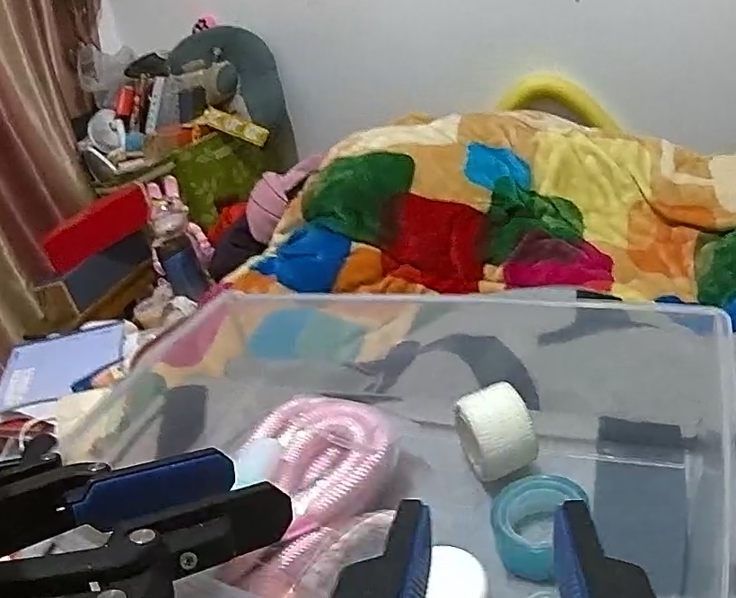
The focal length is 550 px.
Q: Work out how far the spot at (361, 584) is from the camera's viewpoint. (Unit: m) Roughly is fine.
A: 0.09 m
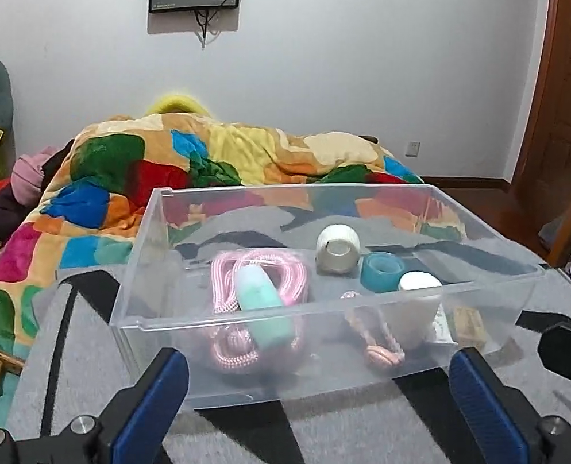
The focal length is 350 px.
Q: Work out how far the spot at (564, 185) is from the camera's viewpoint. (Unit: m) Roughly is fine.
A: 1.66 m
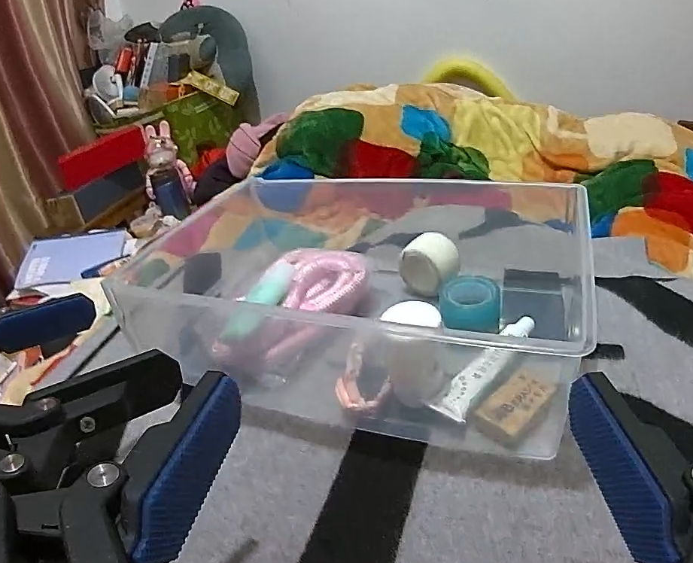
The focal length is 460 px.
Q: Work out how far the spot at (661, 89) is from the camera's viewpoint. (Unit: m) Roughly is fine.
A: 1.28 m
